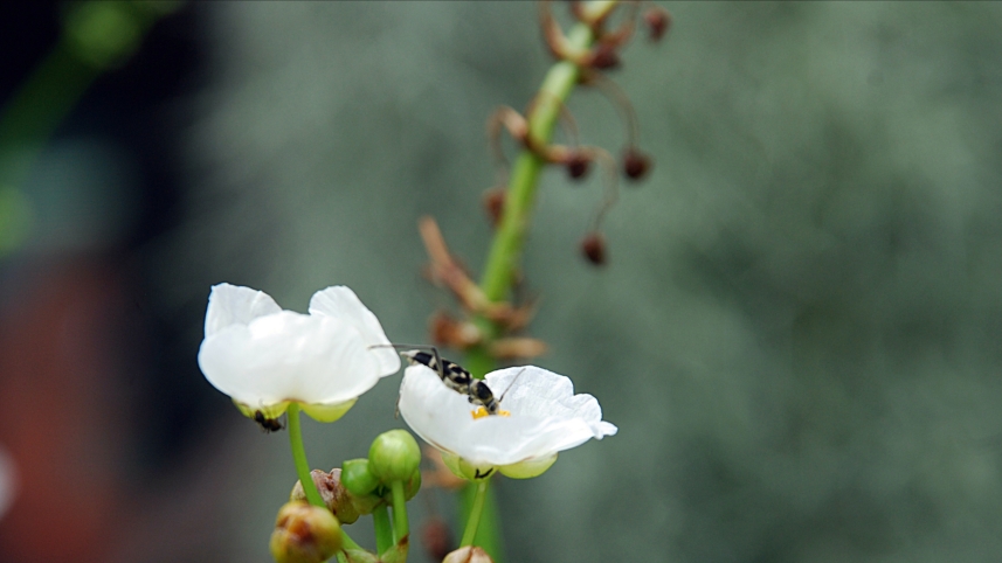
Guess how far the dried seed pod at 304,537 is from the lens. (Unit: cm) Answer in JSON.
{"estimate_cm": 14.2}
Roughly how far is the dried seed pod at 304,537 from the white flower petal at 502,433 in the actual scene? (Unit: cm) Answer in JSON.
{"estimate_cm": 3.0}
